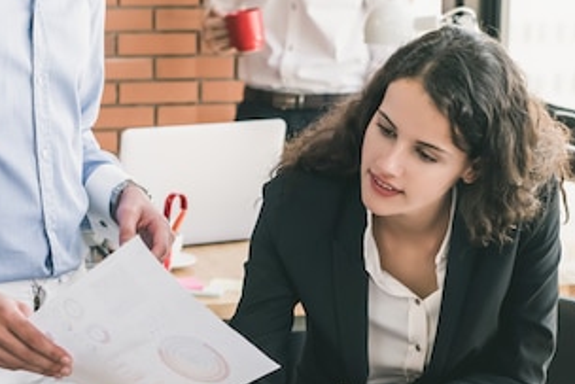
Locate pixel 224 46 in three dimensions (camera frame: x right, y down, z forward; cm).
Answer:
(-18, -42, 419)

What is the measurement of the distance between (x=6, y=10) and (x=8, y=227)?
12.9 inches

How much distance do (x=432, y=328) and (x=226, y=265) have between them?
1.24 meters

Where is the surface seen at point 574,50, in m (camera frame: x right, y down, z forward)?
(0.89, -0.44, 4.56)

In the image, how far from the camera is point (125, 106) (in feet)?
15.0

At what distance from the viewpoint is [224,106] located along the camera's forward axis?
15.3 ft

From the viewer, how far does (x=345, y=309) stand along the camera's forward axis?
222cm

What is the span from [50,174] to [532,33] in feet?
9.20

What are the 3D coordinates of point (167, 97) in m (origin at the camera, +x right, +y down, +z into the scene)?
(-0.38, -0.30, 4.59)

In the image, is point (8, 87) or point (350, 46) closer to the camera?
point (8, 87)

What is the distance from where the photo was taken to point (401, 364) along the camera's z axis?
7.40 feet

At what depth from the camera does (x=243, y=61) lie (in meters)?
4.48

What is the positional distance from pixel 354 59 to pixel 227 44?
472 mm

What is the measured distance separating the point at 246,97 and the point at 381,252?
2257mm

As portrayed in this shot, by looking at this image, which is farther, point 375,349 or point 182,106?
point 182,106

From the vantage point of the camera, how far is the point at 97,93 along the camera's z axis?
8.28 feet

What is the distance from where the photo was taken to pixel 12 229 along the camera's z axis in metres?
2.23

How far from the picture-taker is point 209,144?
11.8 ft

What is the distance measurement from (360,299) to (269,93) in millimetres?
2202

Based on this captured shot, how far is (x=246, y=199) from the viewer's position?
3.66 m
